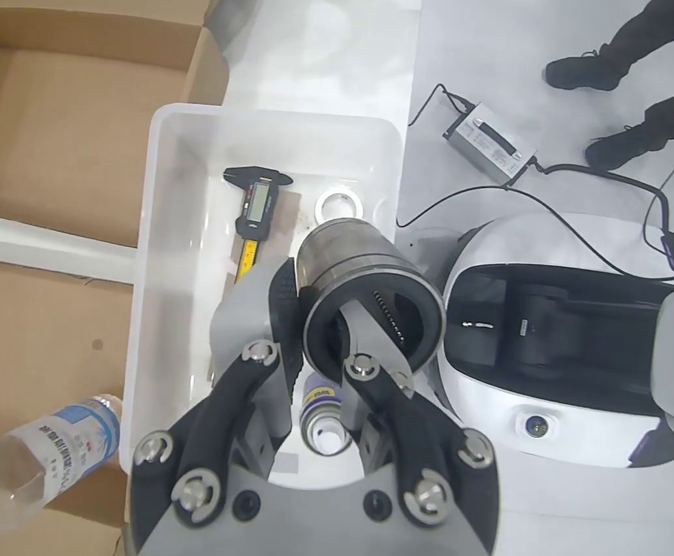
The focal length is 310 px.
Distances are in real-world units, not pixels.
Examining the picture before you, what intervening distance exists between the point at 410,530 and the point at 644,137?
4.349ft

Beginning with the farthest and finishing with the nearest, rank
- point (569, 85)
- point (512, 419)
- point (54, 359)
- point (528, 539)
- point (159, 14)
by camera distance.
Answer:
point (569, 85), point (528, 539), point (512, 419), point (54, 359), point (159, 14)

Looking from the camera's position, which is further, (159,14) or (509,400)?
(509,400)

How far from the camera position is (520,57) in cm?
110.2

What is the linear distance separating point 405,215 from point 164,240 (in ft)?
2.932

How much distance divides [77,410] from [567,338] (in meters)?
0.959

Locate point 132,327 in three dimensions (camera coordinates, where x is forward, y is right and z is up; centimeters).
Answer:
(22.6, -15.8, -3.8)

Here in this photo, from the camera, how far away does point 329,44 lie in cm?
34.7

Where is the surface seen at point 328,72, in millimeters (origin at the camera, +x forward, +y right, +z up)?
(345, -9, 229)

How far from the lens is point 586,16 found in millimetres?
1121

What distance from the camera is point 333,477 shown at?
0.319m

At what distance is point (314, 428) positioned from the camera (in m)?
0.222

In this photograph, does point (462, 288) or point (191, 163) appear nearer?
point (191, 163)

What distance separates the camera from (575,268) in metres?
0.721

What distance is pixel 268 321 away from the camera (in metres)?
0.105

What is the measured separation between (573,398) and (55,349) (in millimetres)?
961

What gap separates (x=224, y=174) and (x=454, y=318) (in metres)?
0.670

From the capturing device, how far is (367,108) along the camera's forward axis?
345 mm

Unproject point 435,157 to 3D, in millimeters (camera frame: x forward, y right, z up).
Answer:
(1066, 328, 403)

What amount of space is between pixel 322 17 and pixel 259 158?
18.8 cm

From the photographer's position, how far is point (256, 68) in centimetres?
34.1

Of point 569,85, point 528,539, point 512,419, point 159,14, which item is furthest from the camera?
point 569,85

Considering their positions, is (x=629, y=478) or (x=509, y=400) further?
(x=629, y=478)
